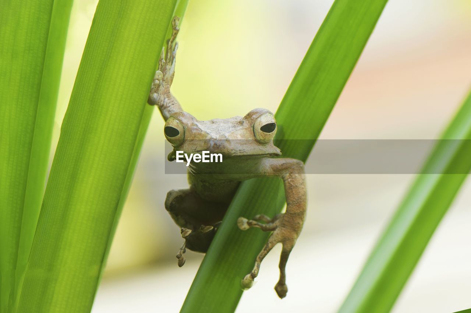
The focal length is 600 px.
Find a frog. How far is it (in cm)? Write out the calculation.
Position in the image: (228, 173)
Endpoints: (160, 54), (287, 292)
Apparent size = √((287 − 160)² + (292 − 54)²) = 270 px
Physical size ≈ 4.8 cm
Depth = focal length × physical size ÷ apparent size = 600 × 4.8 ÷ 270 = 10.7 cm
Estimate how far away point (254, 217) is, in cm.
10.5
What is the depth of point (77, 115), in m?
0.091
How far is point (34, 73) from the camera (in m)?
0.098
